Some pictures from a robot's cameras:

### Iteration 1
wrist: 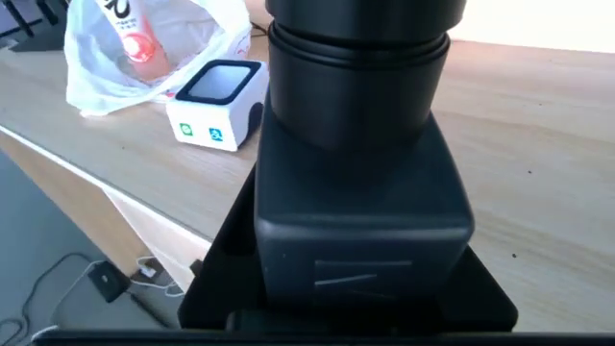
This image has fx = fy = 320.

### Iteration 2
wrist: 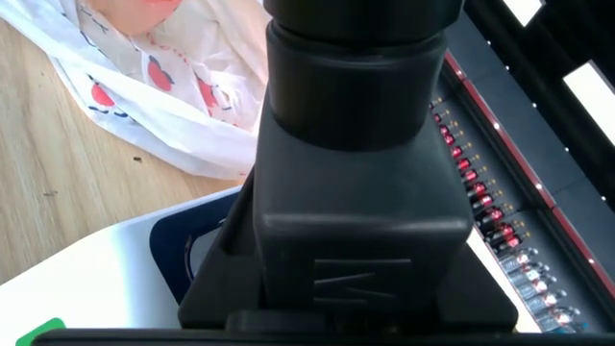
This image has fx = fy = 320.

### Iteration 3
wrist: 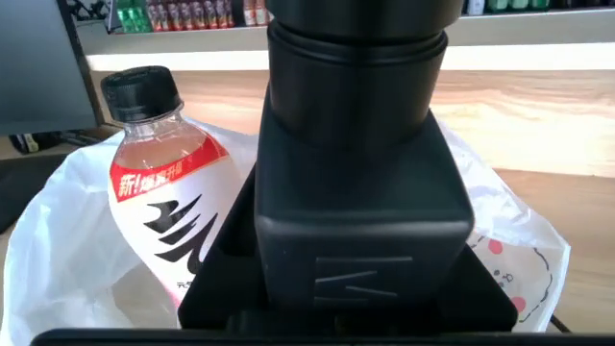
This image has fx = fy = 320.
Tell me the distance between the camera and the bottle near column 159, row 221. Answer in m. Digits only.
0.142
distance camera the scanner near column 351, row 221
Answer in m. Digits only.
0.053
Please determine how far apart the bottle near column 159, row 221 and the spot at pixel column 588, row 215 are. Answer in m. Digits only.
0.406
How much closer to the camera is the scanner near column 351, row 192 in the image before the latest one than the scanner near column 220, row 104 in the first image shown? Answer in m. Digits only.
0.306
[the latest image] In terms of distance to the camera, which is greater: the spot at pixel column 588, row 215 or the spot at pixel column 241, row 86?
spot at pixel column 241, row 86
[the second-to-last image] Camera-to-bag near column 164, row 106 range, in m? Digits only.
0.196
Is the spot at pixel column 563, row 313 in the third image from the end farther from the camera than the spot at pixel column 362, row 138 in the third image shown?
Yep.
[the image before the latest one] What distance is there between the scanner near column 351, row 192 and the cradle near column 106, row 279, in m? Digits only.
0.077
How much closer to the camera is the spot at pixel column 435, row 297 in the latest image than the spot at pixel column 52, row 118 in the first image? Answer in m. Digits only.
0.485
